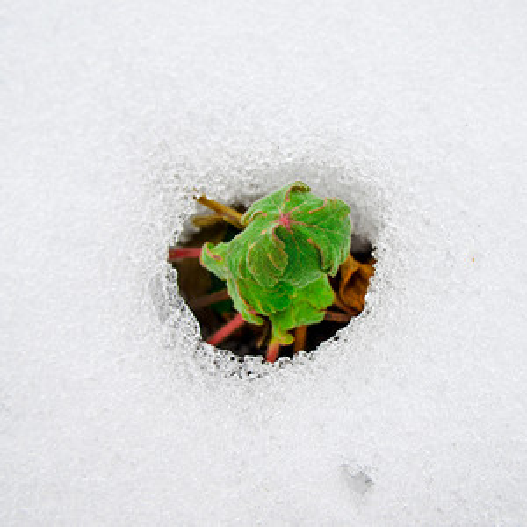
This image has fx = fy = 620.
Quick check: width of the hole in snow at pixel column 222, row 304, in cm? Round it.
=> Around 8 centimeters
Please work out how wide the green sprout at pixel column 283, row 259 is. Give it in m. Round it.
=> Around 0.05 meters
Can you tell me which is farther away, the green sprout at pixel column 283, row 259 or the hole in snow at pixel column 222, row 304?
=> The hole in snow
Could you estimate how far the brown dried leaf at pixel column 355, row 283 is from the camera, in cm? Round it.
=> Around 29 centimeters
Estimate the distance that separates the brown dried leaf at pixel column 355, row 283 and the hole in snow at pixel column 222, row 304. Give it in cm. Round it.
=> Around 7 centimeters
